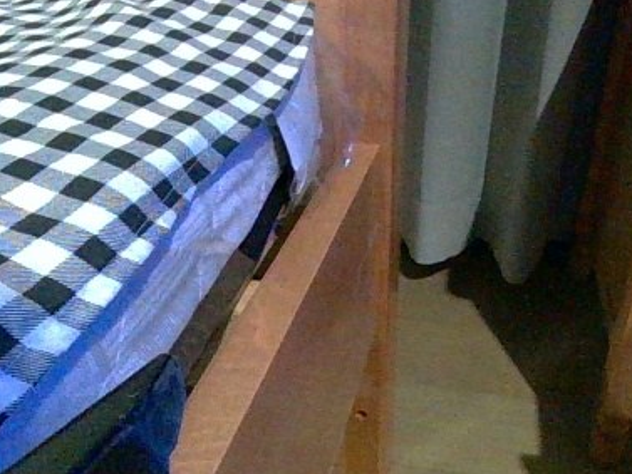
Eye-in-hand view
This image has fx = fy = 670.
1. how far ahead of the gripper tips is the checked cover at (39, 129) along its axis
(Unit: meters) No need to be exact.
about 0.14 m
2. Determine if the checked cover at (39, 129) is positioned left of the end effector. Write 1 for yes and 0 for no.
1
